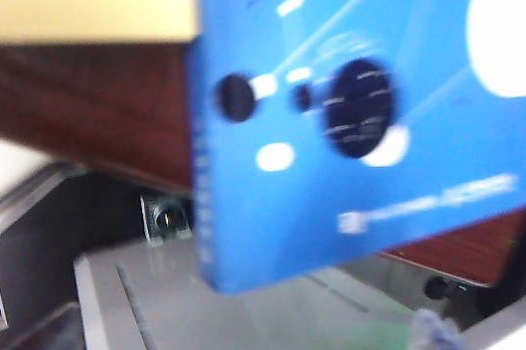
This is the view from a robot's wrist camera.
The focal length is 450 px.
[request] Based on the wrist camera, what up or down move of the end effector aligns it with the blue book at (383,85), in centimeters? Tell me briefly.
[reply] Estimate: 2.8 cm up.
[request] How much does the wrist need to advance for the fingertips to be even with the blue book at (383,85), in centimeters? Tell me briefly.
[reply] Approximately 6.8 cm.
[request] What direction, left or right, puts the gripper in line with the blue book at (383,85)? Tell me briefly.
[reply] My answer: right.
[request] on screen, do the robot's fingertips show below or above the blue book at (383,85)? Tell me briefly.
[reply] In the frame, the robot's fingertips are below the blue book at (383,85).
